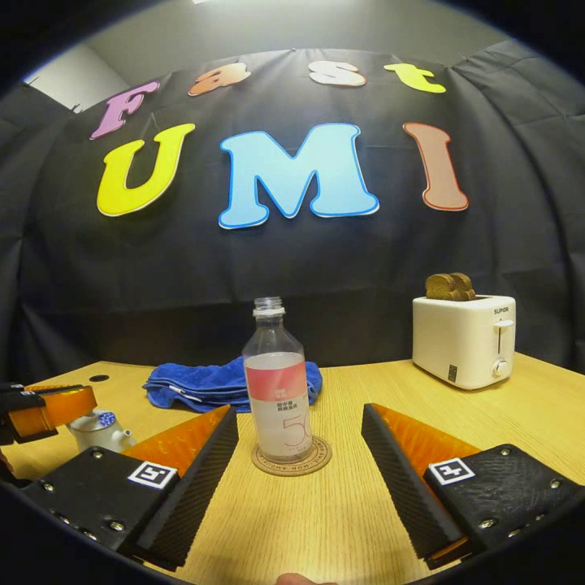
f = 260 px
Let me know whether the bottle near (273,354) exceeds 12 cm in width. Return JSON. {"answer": false}
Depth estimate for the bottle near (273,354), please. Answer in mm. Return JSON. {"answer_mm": 224}
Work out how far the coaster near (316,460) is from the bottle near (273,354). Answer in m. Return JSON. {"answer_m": 0.157}
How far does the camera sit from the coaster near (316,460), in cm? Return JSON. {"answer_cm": 24.2}
